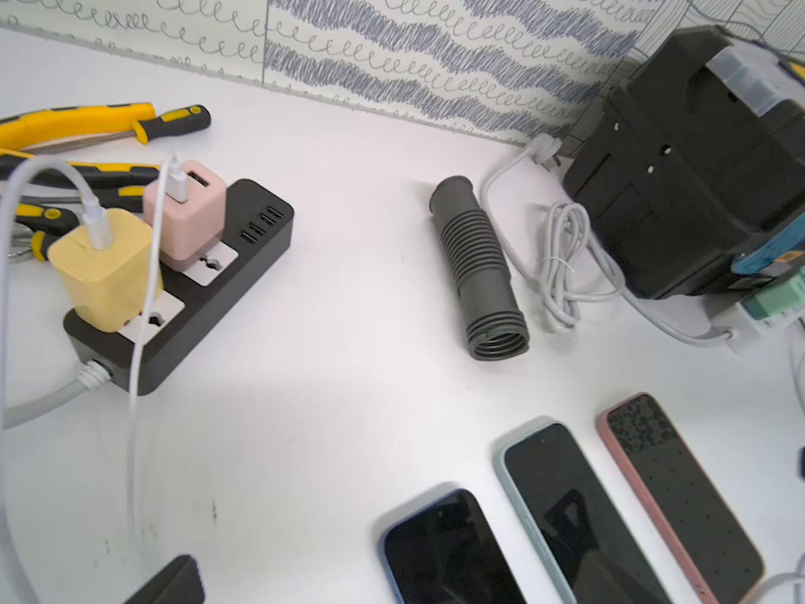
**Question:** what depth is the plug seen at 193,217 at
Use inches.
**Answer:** 8.5

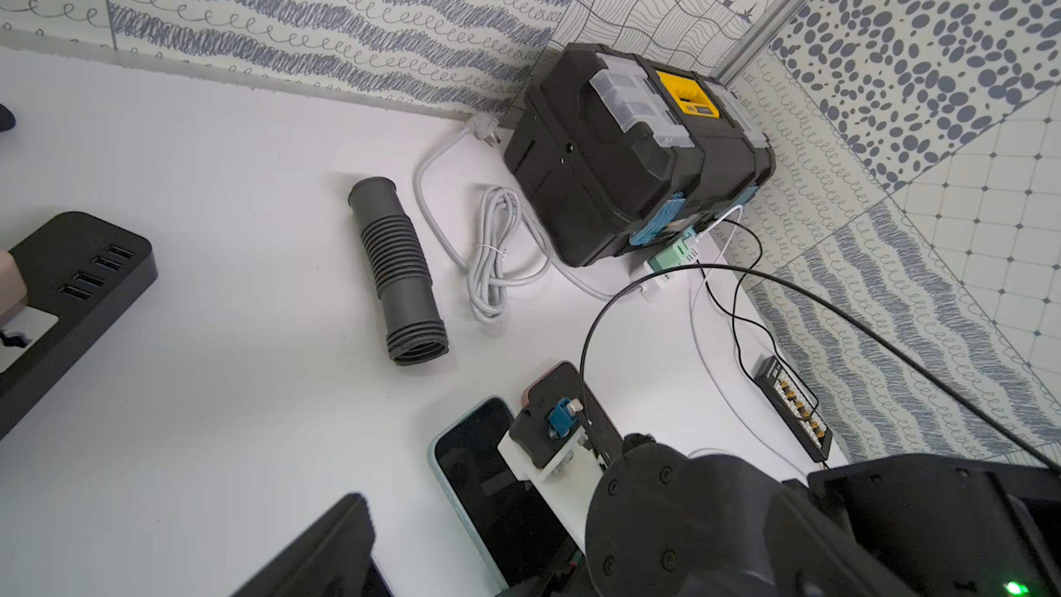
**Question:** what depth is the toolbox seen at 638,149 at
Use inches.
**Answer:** 17.0

